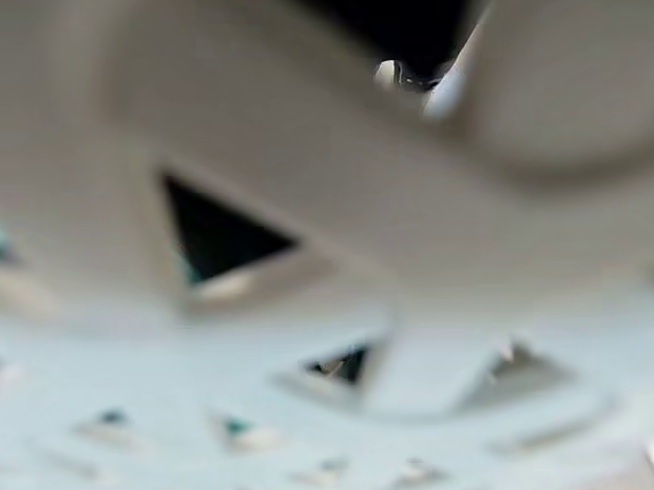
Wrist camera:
Q: How far away does pixel [281, 80] sit from the point where this was shot?
A: approx. 8.9 cm
Q: Which one is farther, camera-wise: pixel [390, 258] or pixel [364, 385]?
A: pixel [364, 385]
Q: Work out how far pixel [513, 475] is from the camera's viewpoint.
A: approx. 10.1 cm
Q: What's the range from the camera to pixel [65, 354]?
A: approx. 7.9 cm
Q: From the camera, how far is pixel [559, 288]?
A: approx. 8.0 cm
Q: What's the z-distance of pixel [114, 311] from the camera?
A: approx. 7.8 cm
